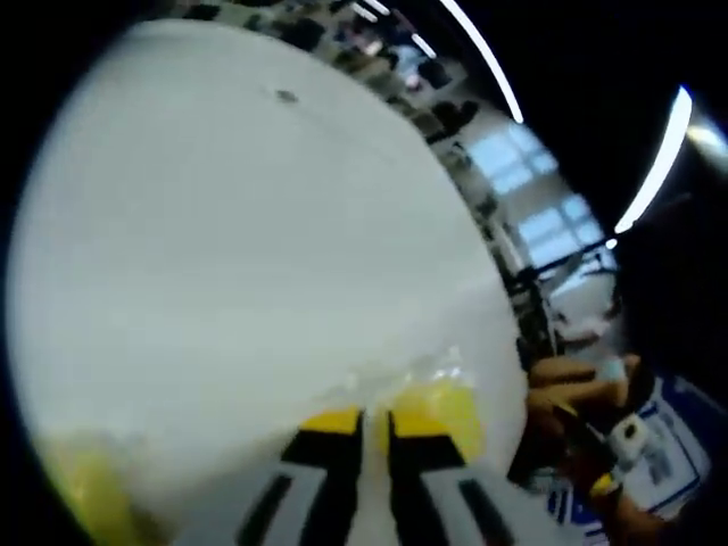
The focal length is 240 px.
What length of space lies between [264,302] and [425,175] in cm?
51.8

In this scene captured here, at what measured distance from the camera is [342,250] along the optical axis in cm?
18.4

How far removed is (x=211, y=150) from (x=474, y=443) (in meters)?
0.295

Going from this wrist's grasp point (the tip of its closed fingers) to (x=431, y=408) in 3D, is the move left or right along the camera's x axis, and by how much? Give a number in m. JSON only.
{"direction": "right", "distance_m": 0.037}

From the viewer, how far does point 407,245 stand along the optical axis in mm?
271

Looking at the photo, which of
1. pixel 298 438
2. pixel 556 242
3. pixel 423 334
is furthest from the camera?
pixel 556 242

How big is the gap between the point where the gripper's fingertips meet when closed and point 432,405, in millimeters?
44

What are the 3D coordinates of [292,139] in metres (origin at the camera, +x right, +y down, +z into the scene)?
(-0.085, -0.161, 0.193)

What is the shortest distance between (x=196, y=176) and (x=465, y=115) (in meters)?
3.452

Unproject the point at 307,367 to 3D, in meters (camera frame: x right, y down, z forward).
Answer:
(-0.038, 0.039, 0.124)

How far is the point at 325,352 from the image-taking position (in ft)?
0.448

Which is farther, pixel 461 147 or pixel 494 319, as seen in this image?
pixel 461 147

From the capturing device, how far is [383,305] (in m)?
0.194

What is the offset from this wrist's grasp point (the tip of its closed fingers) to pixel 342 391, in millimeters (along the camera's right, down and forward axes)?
(-17, 6, 9)

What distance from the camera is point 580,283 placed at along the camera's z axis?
9.411 ft

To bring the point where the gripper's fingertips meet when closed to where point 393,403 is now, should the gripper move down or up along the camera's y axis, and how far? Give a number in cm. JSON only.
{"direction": "down", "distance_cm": 2.5}

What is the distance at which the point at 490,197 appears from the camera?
12.440 ft

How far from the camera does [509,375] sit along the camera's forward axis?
39.8 cm

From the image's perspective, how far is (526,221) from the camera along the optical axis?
11.443 feet

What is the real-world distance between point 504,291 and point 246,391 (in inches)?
28.05

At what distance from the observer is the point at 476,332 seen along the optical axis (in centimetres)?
32.9

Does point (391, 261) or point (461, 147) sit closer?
point (391, 261)

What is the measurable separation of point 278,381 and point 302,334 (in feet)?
0.103

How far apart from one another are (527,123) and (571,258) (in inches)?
187.81

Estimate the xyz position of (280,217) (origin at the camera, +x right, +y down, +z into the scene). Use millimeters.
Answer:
(-66, -55, 149)

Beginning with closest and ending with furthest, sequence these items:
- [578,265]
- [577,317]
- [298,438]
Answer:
[298,438], [578,265], [577,317]

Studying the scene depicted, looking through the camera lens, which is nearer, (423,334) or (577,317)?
(423,334)
